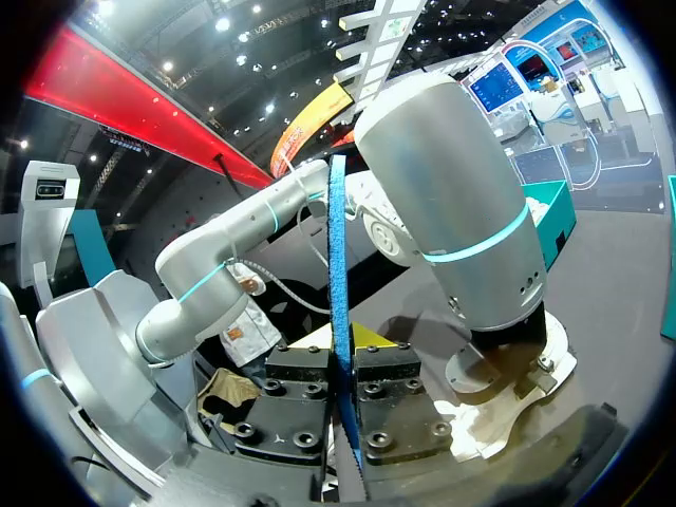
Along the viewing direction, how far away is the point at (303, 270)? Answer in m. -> 2.65 m
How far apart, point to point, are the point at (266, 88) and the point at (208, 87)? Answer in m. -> 1.62 m
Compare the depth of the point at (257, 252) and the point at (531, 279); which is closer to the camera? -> the point at (531, 279)
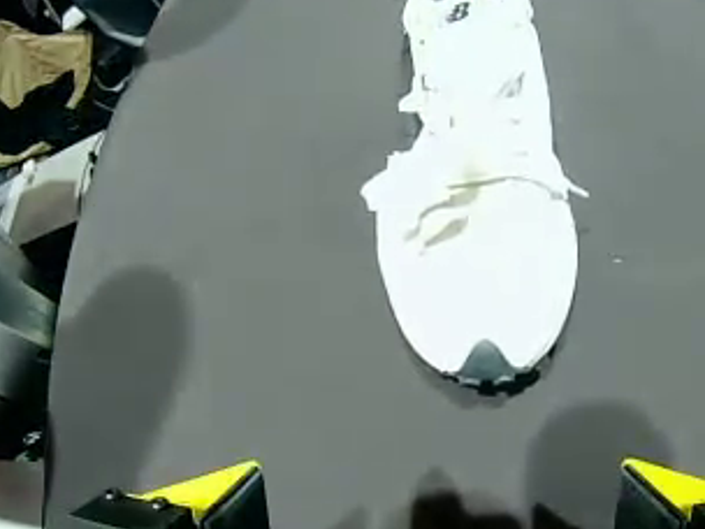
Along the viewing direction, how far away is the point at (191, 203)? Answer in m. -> 0.37 m
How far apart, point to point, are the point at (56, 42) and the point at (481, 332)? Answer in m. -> 1.90 m
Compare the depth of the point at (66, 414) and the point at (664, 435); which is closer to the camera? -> the point at (664, 435)
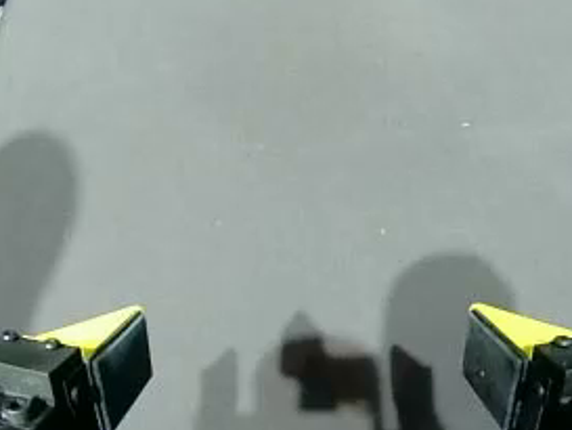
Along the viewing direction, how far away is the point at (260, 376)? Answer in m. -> 0.24 m
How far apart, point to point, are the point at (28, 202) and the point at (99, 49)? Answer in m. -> 0.14 m
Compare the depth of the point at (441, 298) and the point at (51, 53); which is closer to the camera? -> the point at (441, 298)
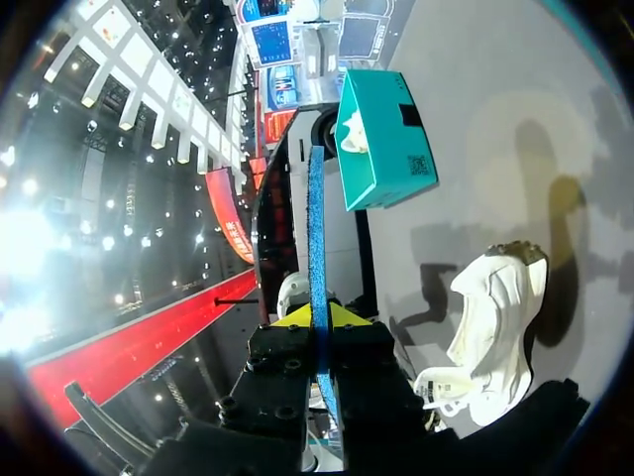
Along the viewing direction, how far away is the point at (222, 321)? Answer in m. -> 5.85 m
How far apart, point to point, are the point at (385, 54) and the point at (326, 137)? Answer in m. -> 2.31 m
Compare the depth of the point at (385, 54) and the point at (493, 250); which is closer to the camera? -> the point at (493, 250)
